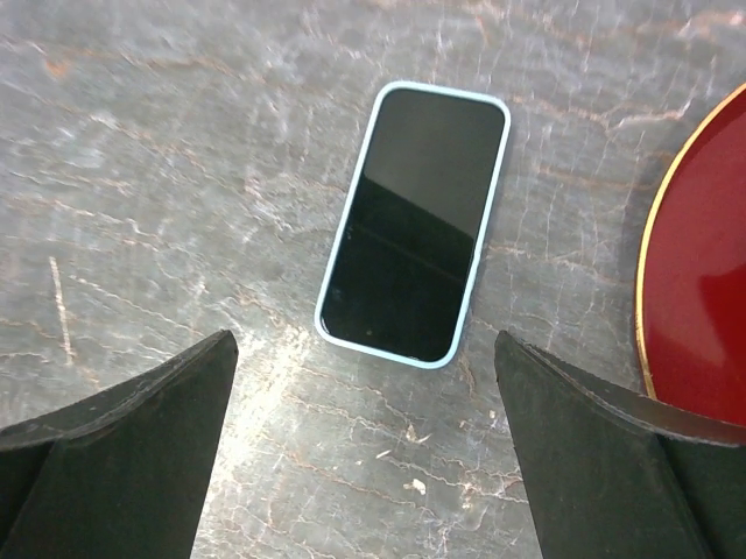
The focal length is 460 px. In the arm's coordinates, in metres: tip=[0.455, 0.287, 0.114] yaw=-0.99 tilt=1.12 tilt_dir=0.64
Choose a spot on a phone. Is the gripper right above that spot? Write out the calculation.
Phone: pixel (398, 284)
Spot straight below the gripper: (386, 361)
Offset right in the picture ~ 0.006 m
Offset up in the picture ~ 0.039 m
Picture right, in the arm's axes = (cos(yaw), sin(yaw)) = (cos(-0.99), sin(-0.99)) = (0.549, -0.836)
Picture up, in the arm's axes = (-sin(yaw), cos(yaw)) = (0.836, 0.549)
Move = offset right * picture right + offset up * picture up = 0.006 * (0.549, -0.836) + 0.039 * (0.836, 0.549) = (0.036, 0.016) m
New position = tip + move = (0.455, 0.287) + (0.036, 0.016) = (0.491, 0.303) m
Distance to move = sqrt(0.036**2 + 0.016**2) = 0.039 m
Lined up (within 0.02 m)? 0.039 >= 0.02, so no
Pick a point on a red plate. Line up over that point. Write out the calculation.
Red plate: pixel (690, 305)
Spot straight below the gripper: (386, 361)
Offset right in the picture ~ 0.149 m
Offset up in the picture ~ 0.024 m
Picture right, in the arm's axes = (cos(yaw), sin(yaw)) = (cos(-0.99), sin(-0.99)) = (0.549, -0.836)
Picture up, in the arm's axes = (-sin(yaw), cos(yaw)) = (0.836, 0.549)
Move = offset right * picture right + offset up * picture up = 0.149 * (0.549, -0.836) + 0.024 * (0.836, 0.549) = (0.102, -0.111) m
New position = tip + move = (0.455, 0.287) + (0.102, -0.111) = (0.557, 0.176) m
Distance to move = sqrt(0.102**2 + (-0.111)**2) = 0.151 m
Lined up to begin with (within 0.02 m)? 0.151 >= 0.02, so no
